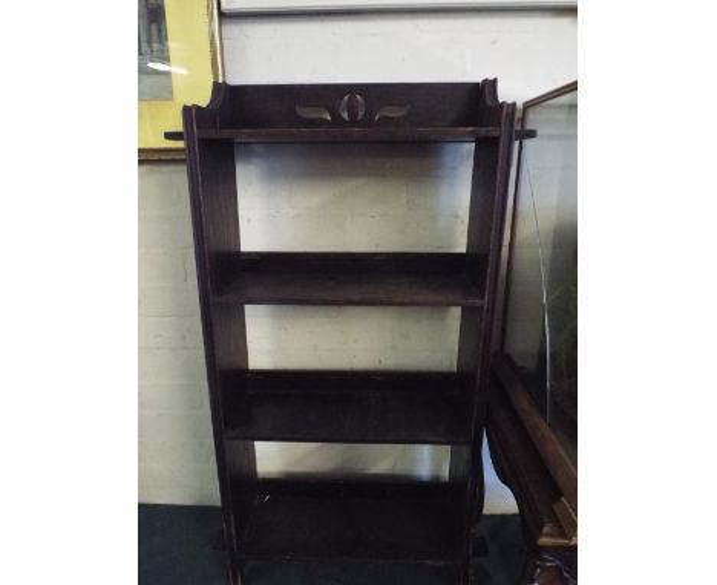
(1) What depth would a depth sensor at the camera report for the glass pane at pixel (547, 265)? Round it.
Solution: approximately 100 centimetres
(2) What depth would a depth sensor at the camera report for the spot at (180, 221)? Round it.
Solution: approximately 116 centimetres
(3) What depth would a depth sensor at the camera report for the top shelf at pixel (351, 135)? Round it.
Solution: approximately 86 centimetres
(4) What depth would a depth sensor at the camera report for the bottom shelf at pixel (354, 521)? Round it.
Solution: approximately 119 centimetres
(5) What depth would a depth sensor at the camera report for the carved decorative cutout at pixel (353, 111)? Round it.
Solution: approximately 100 centimetres
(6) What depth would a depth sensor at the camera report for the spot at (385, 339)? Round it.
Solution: approximately 122 centimetres
